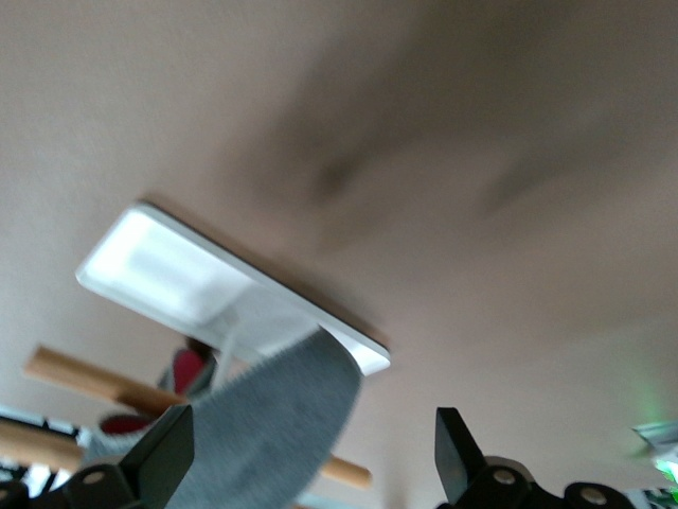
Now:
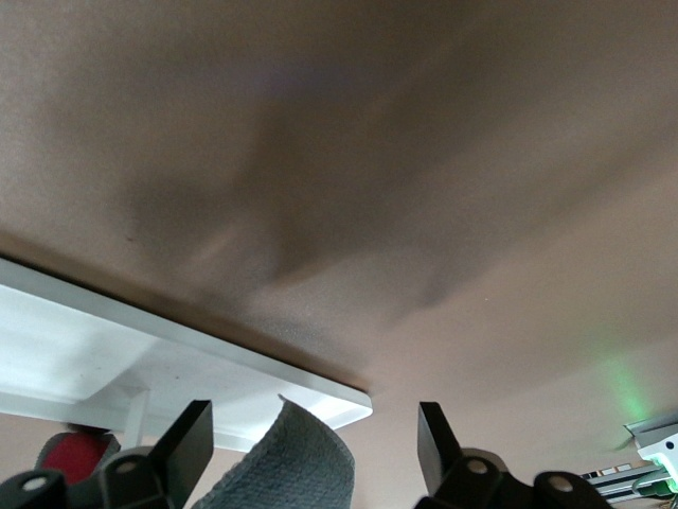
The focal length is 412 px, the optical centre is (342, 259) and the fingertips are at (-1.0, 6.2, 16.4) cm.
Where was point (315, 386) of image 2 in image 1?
[347, 333]
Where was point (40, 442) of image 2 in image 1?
[170, 353]
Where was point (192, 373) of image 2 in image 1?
[267, 312]
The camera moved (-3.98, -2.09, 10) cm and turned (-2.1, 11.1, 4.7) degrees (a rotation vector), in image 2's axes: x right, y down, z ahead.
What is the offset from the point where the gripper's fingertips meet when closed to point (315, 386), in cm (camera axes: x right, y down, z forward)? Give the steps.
Match in image 1: (347, 333)
Lens distortion: small
With the camera's turn undone = (347, 333) rotated by (2.1, -11.1, -4.7) degrees = (272, 321)
Parallax in y = 321 - 386 = -65 px
Pixels from centre = 321 - 259 = 62 px
Depth = (focal length * move down - pixels from centre * move ahead) / parallax = (412 * (-2.09) - 62 * 10) / (-65) = (-861.08 - 620) / (-65) = -1481.08 / (-65) = 22.8 cm
Right of the camera = (x - centre x) * depth / focal length = (315 - 342) * 22.8 / 412 = -1.5 cm
Down from the camera = (y - centre y) * depth / focal length = (386 - 259) * 22.8 / 412 = 7.0 cm
Offset = (right, down, depth) - fingertips = (-1.5, 7.0, 22.8) - (-1.0, 6.2, 16.4) = (-0.5, 0.8, 6.4) cm
Between the fingers? no
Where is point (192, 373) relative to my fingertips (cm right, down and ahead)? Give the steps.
Match in image 1: (267, 312)
Lens distortion: small
With the camera's turn undone = (267, 312) rotated by (2.1, -11.1, -4.7) degrees = (185, 309)
Parallax in y = 309 - 373 = -64 px
Pixels from centre = 309 - 259 = 50 px
Depth = (focal length * move down - pixels from centre * move ahead) / parallax = (412 * (-2.09) - 50 * 10) / (-64) = (-861.08 - 500) / (-64) = -1361.08 / (-64) = 21.3 cm
Right of the camera = (x - centre x) * depth / focal length = (192 - 342) * 21.3 / 412 = -7.8 cm
Down from the camera = (y - centre y) * depth / focal length = (373 - 259) * 21.3 / 412 = 5.9 cm
Offset = (right, down, depth) - fingertips = (-7.8, 5.9, 21.3) - (-1.0, 6.2, 16.4) = (-6.8, -0.3, 4.9) cm
Between the fingers? no
